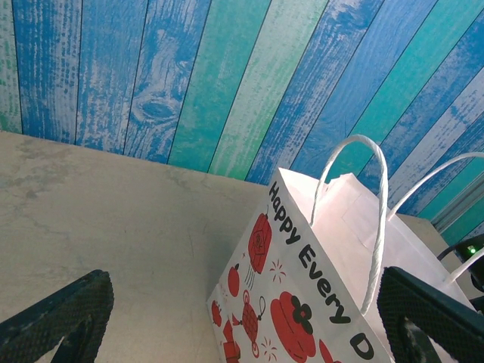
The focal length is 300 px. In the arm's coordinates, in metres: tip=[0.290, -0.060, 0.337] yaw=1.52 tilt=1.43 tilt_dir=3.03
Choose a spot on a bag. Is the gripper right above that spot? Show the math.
Bag: pixel (295, 283)
Where the gripper would land: below the picture
Error right in the picture ≈ 0.084 m
Error up in the picture ≈ 0.091 m
Picture right, in the arm's axes = (cos(yaw), sin(yaw)) = (cos(1.52), sin(1.52)) = (0.051, 0.999)
Picture up, in the arm's axes = (-sin(yaw), cos(yaw)) = (-0.999, 0.051)
Move = error right × picture right + error up × picture up = 0.084 × (0.051, 0.999) + 0.091 × (-0.999, 0.051) = (-0.087, 0.089) m
New position = tip + move = (0.290, -0.060) + (-0.087, 0.089) = (0.203, 0.029) m
Distance to move = √((-0.087)² + 0.089²) = 0.124 m
Lined up (within 0.02 m)? 0.124 ≥ 0.02, so no
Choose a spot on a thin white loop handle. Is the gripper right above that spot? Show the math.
Thin white loop handle: pixel (376, 257)
Where the gripper would land: below the picture
Error right in the picture ≈ 0.079 m
Error up in the picture ≈ 0.043 m
Picture right, in the arm's axes = (cos(yaw), sin(yaw)) = (cos(1.52), sin(1.52)) = (0.051, 0.999)
Picture up, in the arm's axes = (-sin(yaw), cos(yaw)) = (-0.999, 0.051)
Move = error right × picture right + error up × picture up = 0.079 × (0.051, 0.999) + 0.043 × (-0.999, 0.051) = (-0.039, 0.081) m
New position = tip + move = (0.290, -0.060) + (-0.039, 0.081) = (0.251, 0.021) m
Distance to move = √((-0.039)² + 0.081²) = 0.090 m
Lined up (within 0.02 m)? 0.090 ≥ 0.02, so no
